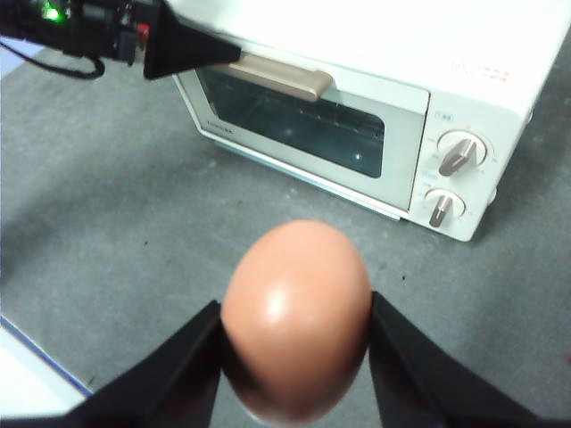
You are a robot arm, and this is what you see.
What's the 3D distance the oven near [401, 134] to the point at [475, 137] in cm? Reply in plain English.
Just about 6.1 cm.

Estimate the true distance between the orange-brown egg near [296, 322] and the point at [75, 177]. Use cm. Reply in plain English.
Roughly 56.1 cm in a straight line.

farther from camera: the orange-brown egg near [296, 322] than the oven near [401, 134]? Write 1 for yes and 0 for no.
0

Report the depth value at the point at [452, 396]. Use cm. Reply in plain English.
7.1 cm from the camera.

Depth to the point at [75, 177], please. Use cm. Reply in plain English.
The depth is 56.3 cm.

